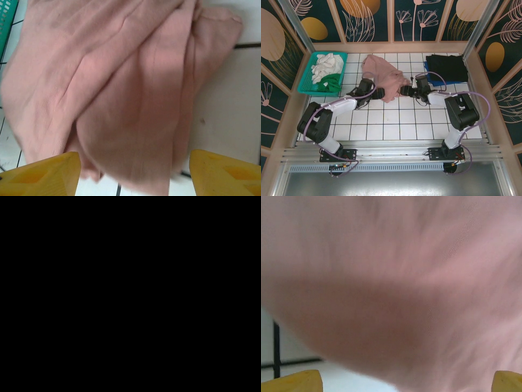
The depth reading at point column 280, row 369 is 0.144 meters.
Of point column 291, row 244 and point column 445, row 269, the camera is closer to point column 291, row 244.
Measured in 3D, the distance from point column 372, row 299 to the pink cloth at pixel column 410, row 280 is 0.039 meters.
